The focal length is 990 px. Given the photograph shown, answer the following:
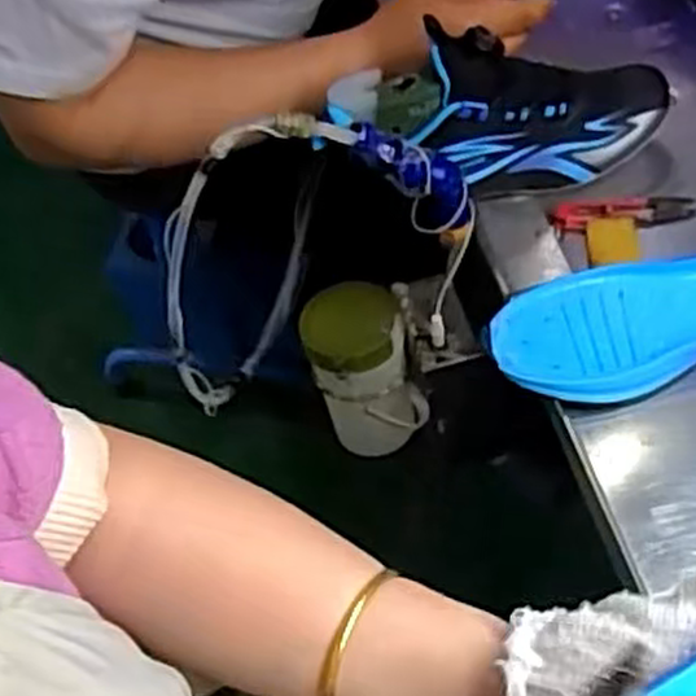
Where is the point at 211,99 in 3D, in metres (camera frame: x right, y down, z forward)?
(-0.095, -0.176, 0.748)

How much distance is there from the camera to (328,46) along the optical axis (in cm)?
76.3

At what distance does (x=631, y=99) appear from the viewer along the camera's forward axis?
0.702 metres

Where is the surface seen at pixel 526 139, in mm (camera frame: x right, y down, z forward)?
(127, -143, 700)

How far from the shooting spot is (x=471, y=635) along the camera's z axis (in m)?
0.347

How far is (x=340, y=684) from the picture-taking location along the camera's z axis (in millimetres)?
361

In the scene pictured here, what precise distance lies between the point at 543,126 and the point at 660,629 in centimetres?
46.6

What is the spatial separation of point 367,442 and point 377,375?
0.234ft

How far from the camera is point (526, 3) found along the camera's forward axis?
0.758 metres

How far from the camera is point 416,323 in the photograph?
2.449 feet

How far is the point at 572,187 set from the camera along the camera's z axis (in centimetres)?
71.5

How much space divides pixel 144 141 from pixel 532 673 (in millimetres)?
538

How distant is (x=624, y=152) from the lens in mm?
705

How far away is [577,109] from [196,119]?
0.271 metres

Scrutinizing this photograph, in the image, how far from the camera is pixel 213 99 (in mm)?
748

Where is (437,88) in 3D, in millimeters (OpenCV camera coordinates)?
(62, -170, 677)
